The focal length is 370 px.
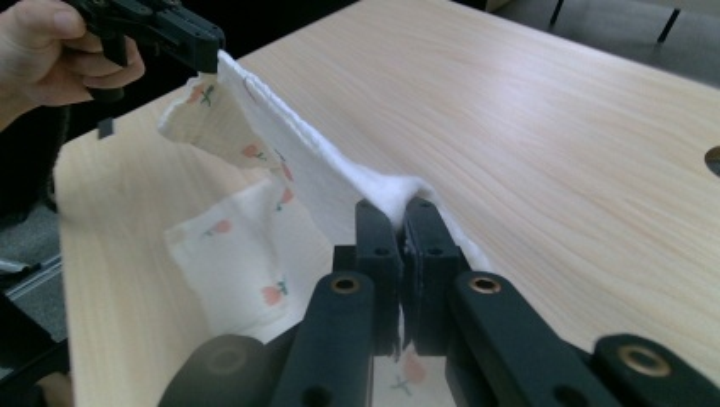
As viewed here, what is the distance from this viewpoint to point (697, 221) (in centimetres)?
26.6

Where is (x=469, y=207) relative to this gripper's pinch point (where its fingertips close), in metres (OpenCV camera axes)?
(0.084, -0.003, 0.198)

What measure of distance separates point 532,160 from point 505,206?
60 millimetres

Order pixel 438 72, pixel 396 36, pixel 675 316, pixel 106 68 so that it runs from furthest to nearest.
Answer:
pixel 396 36
pixel 438 72
pixel 106 68
pixel 675 316

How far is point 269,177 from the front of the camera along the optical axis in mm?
378

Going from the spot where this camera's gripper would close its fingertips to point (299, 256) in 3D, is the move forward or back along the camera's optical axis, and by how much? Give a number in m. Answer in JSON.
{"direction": "forward", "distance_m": 0.196}

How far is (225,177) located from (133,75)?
135 millimetres

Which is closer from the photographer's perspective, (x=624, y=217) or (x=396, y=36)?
(x=624, y=217)

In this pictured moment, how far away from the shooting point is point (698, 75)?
129.2 cm

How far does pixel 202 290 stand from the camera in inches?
11.97

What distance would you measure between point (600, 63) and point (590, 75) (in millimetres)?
25

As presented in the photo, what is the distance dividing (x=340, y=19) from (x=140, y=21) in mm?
430

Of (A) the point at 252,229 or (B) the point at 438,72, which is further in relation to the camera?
(B) the point at 438,72

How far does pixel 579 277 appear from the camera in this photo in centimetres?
25.5

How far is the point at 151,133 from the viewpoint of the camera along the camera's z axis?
47.7 centimetres

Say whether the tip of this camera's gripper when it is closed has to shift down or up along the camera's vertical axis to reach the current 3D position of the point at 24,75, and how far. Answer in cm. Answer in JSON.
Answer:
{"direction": "up", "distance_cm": 9.3}

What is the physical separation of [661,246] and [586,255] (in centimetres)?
5.0

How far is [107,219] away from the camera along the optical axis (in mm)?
384

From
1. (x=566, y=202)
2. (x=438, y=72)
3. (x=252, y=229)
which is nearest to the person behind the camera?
(x=566, y=202)

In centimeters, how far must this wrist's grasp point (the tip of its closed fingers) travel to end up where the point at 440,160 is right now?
25.3

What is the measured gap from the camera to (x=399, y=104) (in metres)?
0.42

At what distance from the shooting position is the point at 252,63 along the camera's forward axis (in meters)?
0.55

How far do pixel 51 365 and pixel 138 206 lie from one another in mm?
250

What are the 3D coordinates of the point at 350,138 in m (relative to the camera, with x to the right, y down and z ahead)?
(-0.009, -0.069, 0.396)

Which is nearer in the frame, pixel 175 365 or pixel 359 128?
pixel 175 365

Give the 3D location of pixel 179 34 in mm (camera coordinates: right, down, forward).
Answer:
(-104, -98, 213)

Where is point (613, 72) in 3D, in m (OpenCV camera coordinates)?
(0.269, -0.139, 0.387)
